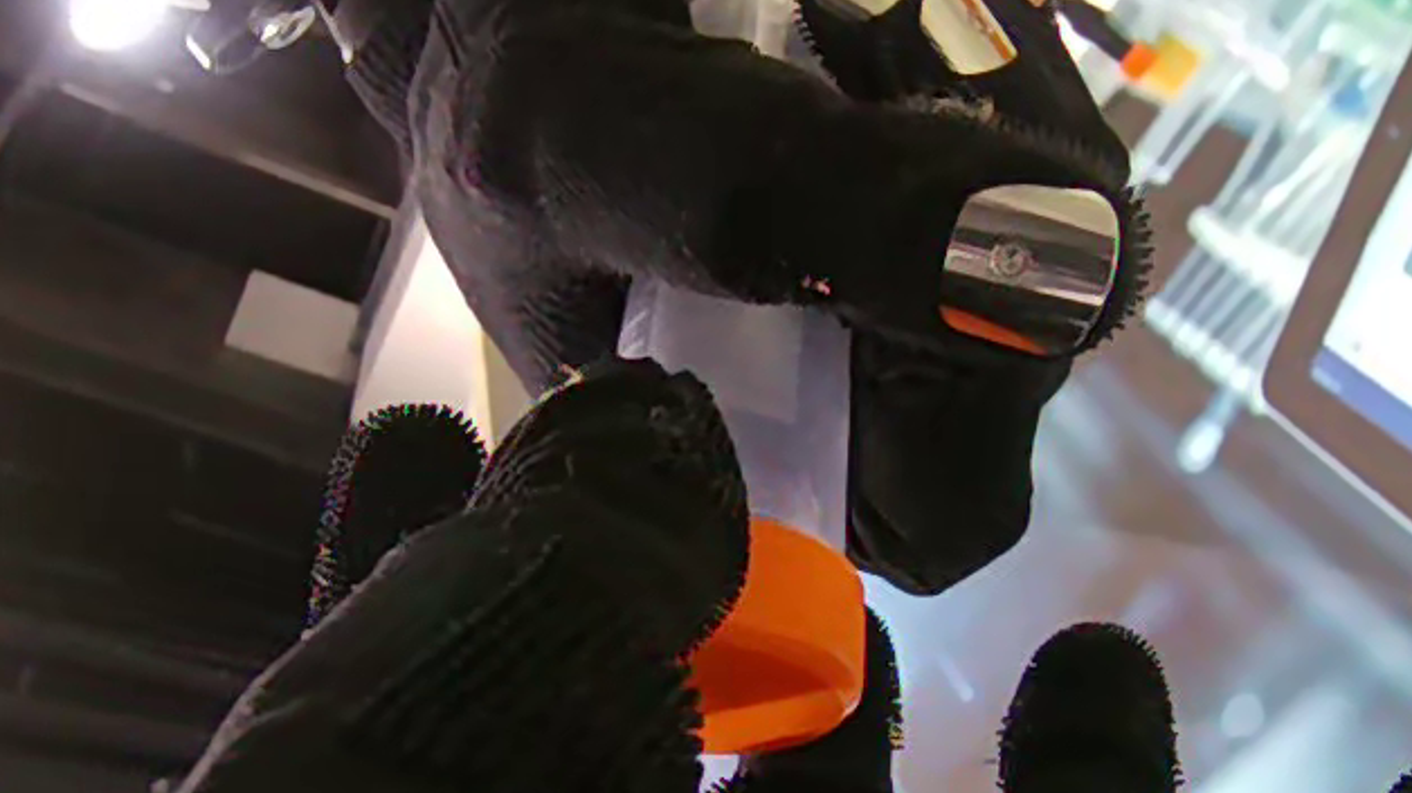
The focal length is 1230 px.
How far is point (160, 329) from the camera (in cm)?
436.9
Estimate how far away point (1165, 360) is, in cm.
88.6
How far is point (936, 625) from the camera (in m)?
1.004
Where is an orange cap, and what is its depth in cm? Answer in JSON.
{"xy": [779, 666], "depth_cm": 13.3}
